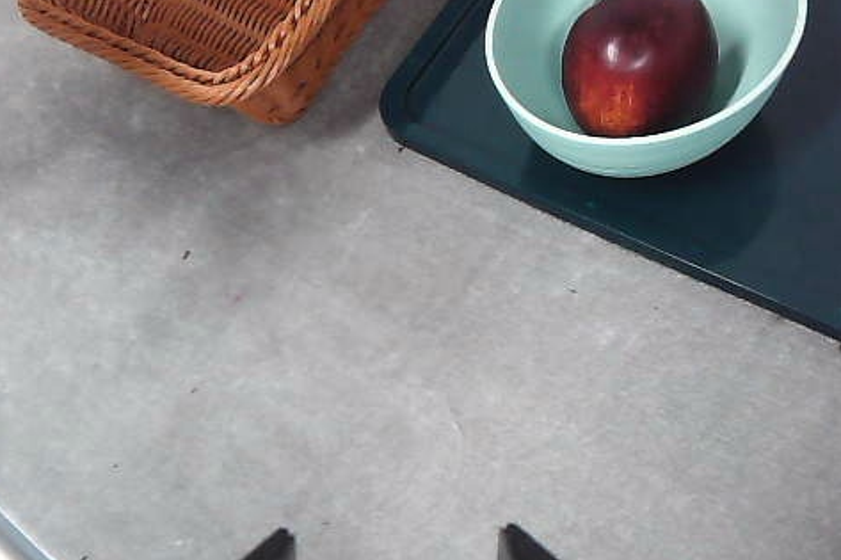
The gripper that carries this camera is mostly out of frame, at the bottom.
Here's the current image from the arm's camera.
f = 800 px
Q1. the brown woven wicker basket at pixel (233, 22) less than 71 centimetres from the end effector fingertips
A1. yes

